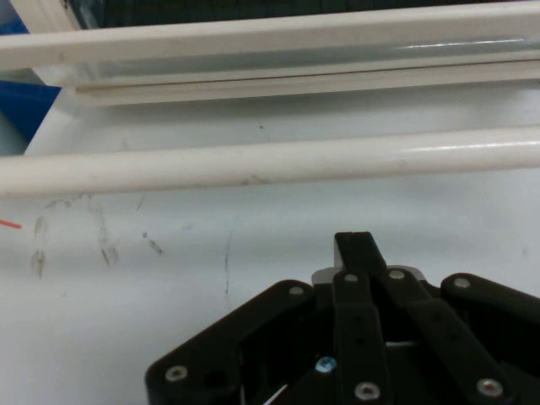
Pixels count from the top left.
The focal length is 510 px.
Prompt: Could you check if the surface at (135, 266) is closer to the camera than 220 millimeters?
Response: No.

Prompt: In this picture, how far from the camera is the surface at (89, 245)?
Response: 416 millimeters.

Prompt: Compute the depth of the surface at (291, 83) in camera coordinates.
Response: 422 millimeters.

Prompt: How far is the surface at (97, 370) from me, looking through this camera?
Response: 365 millimeters.

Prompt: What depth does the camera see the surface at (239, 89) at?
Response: 425 millimeters.

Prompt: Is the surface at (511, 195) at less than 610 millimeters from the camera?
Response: Yes.

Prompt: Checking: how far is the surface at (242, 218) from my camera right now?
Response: 421 millimeters.

